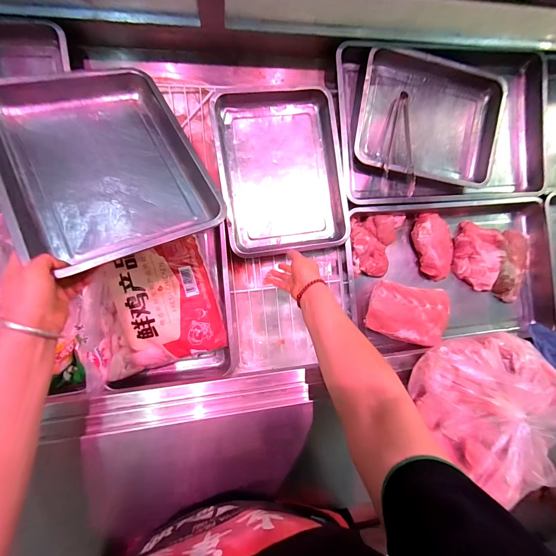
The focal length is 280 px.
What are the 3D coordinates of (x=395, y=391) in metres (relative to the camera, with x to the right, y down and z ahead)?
(0.136, 0.132, 0.330)

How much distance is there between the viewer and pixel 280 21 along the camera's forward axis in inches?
24.20

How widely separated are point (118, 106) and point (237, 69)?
318 millimetres

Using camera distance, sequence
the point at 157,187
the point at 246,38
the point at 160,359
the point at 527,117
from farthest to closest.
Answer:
the point at 527,117 > the point at 246,38 > the point at 160,359 > the point at 157,187

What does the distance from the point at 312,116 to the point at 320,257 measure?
1.138ft

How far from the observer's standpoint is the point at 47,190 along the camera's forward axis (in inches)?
18.05

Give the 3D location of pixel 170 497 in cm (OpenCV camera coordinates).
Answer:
(-15.5, 31.6, 40.8)

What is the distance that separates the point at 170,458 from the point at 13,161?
524 millimetres

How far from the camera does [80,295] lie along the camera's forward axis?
1.831ft

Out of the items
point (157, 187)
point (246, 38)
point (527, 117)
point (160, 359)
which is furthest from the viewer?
point (527, 117)

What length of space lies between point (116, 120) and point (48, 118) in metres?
0.11

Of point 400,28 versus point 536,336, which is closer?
point 536,336

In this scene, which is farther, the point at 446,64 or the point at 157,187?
the point at 446,64

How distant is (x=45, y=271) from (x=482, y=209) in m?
1.00

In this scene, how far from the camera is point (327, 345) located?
0.41 meters

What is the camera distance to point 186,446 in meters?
0.41

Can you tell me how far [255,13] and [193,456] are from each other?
83.6 cm

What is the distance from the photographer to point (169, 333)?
1.937ft

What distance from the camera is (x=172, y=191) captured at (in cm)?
52.3

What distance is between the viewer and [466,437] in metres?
0.41

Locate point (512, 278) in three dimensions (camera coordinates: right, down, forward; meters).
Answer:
(0.635, 0.002, 0.767)

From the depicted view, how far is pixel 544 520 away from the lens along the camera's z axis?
4.526 feet
